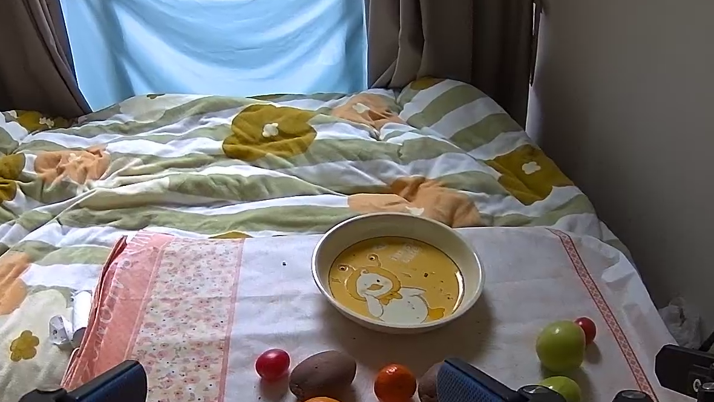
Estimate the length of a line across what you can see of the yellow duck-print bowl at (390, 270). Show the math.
True size ~ 19.9 cm
Edge pixels: (313, 273), (483, 273)
Size in pixels = 483 - 313 = 170 px
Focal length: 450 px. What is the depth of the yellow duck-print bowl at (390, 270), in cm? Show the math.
Distance = focal length * true size / size in pixels = 450 * 19.9 / 170 = 52.7 cm
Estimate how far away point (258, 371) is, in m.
0.427
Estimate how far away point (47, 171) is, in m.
1.113
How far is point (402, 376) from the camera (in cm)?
39.1
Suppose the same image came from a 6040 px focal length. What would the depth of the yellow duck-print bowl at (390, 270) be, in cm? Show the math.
Distance = focal length * true size / size in pixels = 6040 * 19.9 / 170 = 707.0 cm
